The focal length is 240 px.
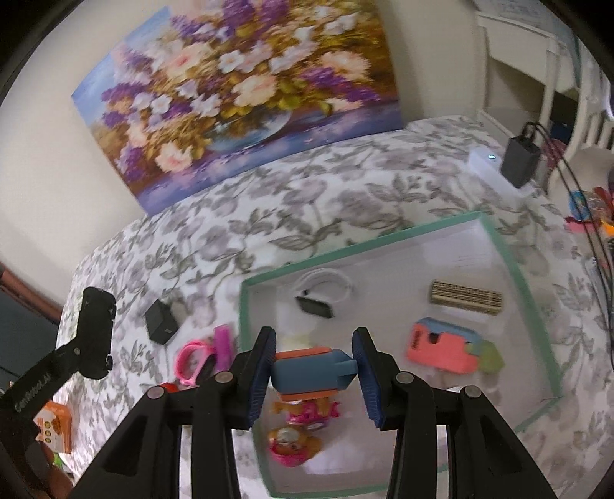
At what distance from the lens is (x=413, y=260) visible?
24.2cm

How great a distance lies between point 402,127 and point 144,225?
0.604 meters

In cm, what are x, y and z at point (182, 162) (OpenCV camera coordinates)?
(-25.4, -21.4, 38.2)

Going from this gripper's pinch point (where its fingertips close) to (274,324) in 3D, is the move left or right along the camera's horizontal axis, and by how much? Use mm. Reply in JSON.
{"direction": "left", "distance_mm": 40}

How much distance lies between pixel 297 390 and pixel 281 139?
41.0cm

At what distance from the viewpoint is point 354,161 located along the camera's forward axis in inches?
13.76

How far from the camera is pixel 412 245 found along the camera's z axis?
0.813ft

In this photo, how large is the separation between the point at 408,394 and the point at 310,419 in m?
0.139

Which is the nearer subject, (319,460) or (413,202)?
(319,460)

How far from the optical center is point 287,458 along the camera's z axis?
0.478 feet

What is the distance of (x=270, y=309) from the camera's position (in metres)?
0.259

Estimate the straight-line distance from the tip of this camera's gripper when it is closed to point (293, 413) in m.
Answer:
0.097

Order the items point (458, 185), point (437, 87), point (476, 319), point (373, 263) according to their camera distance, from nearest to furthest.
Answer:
point (476, 319) → point (373, 263) → point (458, 185) → point (437, 87)

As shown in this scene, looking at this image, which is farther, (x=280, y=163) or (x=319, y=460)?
(x=280, y=163)

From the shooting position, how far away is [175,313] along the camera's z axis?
29.8cm

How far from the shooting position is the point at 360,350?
9.8 centimetres

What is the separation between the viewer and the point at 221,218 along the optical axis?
0.366 metres

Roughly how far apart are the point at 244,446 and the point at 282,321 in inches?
5.86

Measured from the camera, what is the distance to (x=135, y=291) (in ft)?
1.153

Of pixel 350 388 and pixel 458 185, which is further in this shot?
pixel 458 185

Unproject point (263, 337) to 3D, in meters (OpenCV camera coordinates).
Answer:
(-0.022, 0.030, 0.102)

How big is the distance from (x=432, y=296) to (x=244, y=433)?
238 mm

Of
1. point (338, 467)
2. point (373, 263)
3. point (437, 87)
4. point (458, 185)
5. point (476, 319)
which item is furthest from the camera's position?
point (437, 87)

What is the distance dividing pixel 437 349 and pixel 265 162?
0.411 metres

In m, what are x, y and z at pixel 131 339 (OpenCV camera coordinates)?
(-0.300, 0.116, 0.299)

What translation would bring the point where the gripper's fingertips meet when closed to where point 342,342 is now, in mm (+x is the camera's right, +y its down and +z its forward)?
(29, 34, 92)

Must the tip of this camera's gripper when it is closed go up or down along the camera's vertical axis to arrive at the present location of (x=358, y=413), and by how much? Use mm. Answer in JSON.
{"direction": "down", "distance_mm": 94}
